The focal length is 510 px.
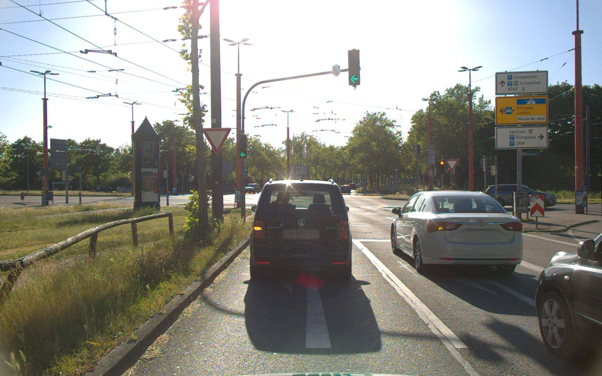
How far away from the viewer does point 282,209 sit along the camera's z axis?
9774 millimetres

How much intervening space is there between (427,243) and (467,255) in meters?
0.77

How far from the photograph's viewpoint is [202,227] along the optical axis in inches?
487

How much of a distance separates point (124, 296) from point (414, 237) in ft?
19.3

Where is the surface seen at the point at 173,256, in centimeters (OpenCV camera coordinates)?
(-232, 120, 891)

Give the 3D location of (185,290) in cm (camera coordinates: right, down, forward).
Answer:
(-159, 133, 667)

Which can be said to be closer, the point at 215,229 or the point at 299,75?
the point at 215,229

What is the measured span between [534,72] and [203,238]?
17210 millimetres

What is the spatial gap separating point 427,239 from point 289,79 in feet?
33.3

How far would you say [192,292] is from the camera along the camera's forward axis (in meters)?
6.69

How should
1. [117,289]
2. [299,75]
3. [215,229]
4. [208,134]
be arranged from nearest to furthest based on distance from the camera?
[117,289] < [215,229] < [208,134] < [299,75]

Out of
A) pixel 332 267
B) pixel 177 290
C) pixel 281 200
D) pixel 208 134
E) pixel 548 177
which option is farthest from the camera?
pixel 548 177

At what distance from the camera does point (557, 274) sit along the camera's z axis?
4777 mm

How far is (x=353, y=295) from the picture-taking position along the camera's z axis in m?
7.49

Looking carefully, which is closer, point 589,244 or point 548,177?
point 589,244

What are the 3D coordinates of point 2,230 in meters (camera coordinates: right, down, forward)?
(-10.40, 1.48, 17.39)

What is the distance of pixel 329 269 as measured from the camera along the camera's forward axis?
27.6ft

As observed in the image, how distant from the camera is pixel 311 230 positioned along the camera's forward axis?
8085mm

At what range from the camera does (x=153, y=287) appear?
6801 millimetres

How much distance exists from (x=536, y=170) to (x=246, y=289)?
237ft

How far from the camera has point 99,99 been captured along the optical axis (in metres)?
22.0

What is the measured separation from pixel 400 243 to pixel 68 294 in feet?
26.0

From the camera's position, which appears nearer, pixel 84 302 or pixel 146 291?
pixel 84 302
